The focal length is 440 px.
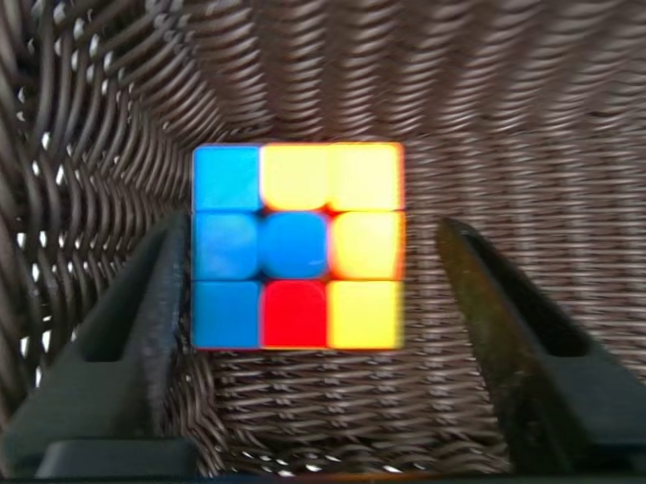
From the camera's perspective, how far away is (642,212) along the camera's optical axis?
0.197 metres

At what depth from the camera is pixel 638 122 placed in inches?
7.66

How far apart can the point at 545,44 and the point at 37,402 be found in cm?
16.4

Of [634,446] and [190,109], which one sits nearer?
[634,446]

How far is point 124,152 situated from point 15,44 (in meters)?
0.044

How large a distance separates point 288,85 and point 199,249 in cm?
7.1

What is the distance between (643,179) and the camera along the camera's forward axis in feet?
0.649

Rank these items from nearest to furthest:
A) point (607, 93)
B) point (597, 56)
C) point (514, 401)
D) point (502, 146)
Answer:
point (514, 401), point (597, 56), point (607, 93), point (502, 146)

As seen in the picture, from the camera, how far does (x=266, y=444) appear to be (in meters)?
0.177

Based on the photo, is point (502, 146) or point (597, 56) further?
point (502, 146)

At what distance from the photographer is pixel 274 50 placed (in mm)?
133

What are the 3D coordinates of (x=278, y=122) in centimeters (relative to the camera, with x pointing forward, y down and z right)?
(17.7, -4.9, -1.9)

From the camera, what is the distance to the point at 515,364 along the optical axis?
0.308ft

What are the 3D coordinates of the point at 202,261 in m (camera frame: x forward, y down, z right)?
(0.116, 0.005, -0.033)

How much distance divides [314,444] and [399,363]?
49mm

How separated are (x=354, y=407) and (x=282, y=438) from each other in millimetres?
33

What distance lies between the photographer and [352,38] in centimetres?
13.1

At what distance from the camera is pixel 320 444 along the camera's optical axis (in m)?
0.180

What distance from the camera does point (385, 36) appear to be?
13.1 cm

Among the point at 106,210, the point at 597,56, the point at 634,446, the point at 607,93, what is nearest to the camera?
the point at 634,446

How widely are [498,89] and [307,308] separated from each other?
4.35 inches

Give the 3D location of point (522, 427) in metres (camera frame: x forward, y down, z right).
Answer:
(0.091, 0.037, 0.040)

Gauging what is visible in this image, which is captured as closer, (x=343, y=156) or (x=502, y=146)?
(x=343, y=156)
